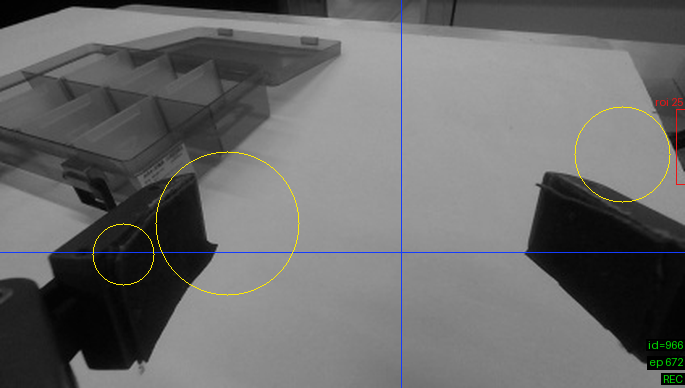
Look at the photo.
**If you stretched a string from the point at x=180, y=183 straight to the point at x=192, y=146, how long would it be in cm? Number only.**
14.5

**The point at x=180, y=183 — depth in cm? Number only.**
8.4

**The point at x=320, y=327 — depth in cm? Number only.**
15.3

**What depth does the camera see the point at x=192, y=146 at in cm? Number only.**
21.6

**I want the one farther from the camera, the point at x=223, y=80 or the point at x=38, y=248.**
point at x=223, y=80

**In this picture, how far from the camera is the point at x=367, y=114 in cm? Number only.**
28.4

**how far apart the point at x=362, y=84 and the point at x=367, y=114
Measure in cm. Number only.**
5.3

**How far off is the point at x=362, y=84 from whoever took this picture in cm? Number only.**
32.4

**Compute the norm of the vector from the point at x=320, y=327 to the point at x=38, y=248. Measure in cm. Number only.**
17.0

